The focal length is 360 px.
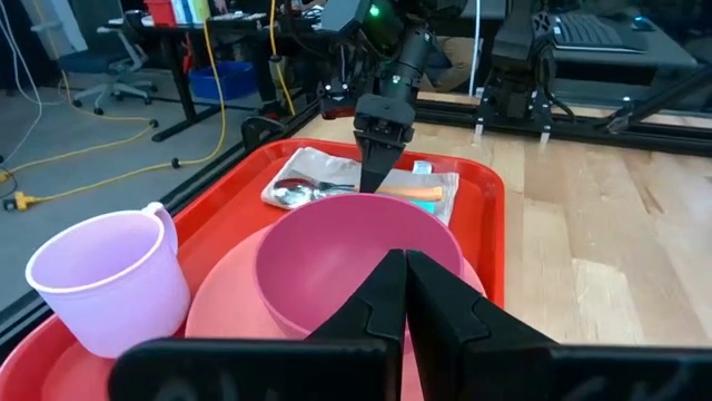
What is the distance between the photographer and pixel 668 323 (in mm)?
306

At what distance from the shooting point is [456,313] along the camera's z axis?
6.6 centimetres

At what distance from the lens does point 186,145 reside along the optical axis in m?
2.695

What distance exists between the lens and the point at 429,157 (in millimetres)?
515

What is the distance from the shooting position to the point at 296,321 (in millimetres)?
261

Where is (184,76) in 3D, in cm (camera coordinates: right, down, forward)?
(-142.3, -103.7, 290.6)

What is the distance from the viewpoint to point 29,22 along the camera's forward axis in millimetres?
3469

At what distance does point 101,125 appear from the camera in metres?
3.064

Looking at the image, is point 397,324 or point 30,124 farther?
point 30,124

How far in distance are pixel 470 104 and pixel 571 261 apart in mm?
433

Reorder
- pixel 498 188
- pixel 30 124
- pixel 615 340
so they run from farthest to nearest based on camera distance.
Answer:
pixel 30 124
pixel 498 188
pixel 615 340

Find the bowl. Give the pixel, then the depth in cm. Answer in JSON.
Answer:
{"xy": [356, 256], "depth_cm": 32.0}

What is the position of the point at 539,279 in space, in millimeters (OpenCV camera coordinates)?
(176, 73, 351)

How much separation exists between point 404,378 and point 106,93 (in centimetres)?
425.3

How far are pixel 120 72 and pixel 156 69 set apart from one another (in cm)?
47.5

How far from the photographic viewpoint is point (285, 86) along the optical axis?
253.2cm

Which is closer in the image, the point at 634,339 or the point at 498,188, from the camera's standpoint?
the point at 634,339

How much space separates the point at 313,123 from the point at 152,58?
382.1 centimetres
